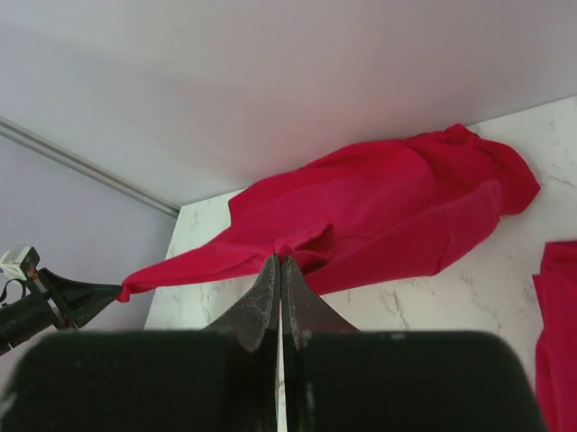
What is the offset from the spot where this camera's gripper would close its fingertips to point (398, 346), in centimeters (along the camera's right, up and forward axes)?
(1.2, 0.8, -11.6)

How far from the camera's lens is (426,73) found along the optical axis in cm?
46.1

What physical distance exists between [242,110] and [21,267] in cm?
41.8

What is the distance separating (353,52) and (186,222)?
0.667 metres

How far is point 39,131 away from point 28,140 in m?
0.038

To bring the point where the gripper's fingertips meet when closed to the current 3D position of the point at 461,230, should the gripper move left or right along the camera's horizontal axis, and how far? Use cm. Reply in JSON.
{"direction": "right", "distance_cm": 17.0}

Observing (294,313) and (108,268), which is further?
(108,268)

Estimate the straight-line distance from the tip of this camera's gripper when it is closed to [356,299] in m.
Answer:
0.415

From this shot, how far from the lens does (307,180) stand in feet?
2.103

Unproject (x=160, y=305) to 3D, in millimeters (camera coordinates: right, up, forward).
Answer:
(-312, -220, 870)

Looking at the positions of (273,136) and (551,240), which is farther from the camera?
(273,136)

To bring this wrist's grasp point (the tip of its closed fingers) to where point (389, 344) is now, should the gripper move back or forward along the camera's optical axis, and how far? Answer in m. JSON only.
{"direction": "back", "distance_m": 0.116}

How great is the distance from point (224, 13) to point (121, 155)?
1.613ft

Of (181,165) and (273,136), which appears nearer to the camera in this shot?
(273,136)

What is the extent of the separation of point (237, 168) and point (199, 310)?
1.055ft

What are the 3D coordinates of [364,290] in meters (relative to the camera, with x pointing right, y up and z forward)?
(0.118, -0.111, 0.533)

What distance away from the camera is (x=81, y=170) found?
2.805ft

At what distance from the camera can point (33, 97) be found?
0.649 meters

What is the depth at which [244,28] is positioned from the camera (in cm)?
44.3

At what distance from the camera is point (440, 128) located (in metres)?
0.552

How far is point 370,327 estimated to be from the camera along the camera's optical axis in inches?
19.80

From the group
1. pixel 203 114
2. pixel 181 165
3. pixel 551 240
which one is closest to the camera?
pixel 551 240

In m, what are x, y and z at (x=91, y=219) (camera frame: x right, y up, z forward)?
(-0.486, -0.006, 0.870)

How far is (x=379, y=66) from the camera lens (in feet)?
1.517

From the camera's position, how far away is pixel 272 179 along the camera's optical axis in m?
0.715

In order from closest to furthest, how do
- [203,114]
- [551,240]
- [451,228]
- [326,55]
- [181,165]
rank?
[451,228], [551,240], [326,55], [203,114], [181,165]

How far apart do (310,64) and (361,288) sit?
0.334 m
